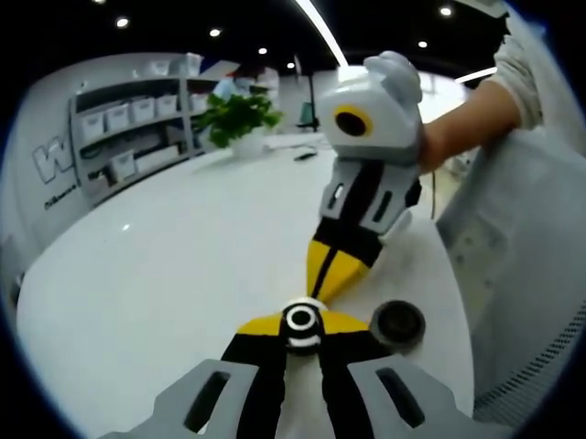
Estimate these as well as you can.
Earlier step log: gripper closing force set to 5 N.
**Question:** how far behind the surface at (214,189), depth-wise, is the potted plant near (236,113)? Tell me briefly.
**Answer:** It's 19.4 centimeters farther away.

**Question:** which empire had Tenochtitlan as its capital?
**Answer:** The Aztec Empire

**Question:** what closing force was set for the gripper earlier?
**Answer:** 5 N

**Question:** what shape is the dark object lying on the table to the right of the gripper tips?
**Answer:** Round, like a short disc

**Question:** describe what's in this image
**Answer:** A wide-angle wrist view of yellow-tipped gripper fingers holding a small black and white round part over a white table, with a second hand-held gripper reaching in and shelves and a plant in the background.

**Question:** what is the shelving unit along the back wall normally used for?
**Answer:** It's for storing and organizing things like bins and supplies.

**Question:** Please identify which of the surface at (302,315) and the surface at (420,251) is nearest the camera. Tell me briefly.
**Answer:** The surface at (302,315), by the look of it.

